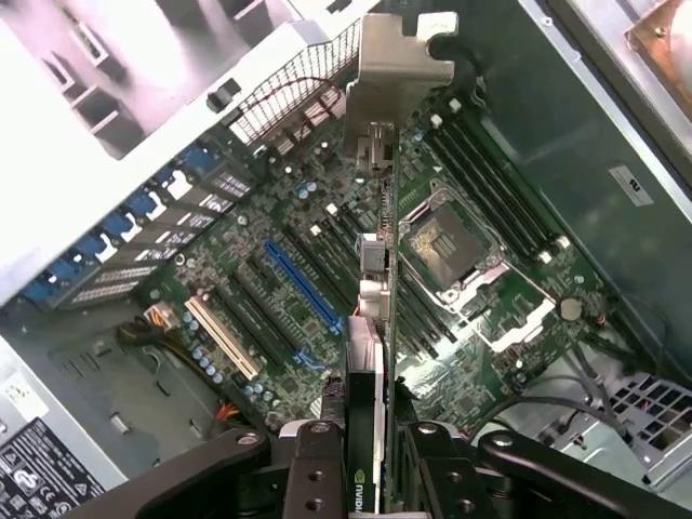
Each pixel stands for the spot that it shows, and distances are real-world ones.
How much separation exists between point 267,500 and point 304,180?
0.301 meters

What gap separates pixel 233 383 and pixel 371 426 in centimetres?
27.2

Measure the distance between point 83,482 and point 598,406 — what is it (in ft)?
1.331

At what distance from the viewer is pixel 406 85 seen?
4.36 inches

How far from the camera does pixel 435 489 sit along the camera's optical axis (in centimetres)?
7.8

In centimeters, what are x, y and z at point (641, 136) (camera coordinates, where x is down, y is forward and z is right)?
(-6.7, 22.2, 15.7)

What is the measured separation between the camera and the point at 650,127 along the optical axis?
22.0 cm

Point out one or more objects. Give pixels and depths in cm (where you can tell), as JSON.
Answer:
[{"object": "gpu", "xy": [378, 325]}, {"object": "square silver processor socket", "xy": [449, 243], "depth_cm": 37.0}]

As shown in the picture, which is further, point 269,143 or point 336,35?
point 269,143

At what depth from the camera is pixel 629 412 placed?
1.171 feet

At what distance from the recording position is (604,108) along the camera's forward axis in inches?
8.73

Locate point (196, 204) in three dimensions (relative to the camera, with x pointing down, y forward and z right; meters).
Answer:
(-0.041, 0.295, -0.103)

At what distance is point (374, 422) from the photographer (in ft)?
0.415

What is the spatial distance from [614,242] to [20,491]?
0.414 meters

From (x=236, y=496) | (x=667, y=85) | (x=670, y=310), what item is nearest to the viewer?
(x=236, y=496)

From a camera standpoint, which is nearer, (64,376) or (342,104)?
(64,376)

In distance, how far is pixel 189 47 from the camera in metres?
0.377

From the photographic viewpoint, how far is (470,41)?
0.294 m
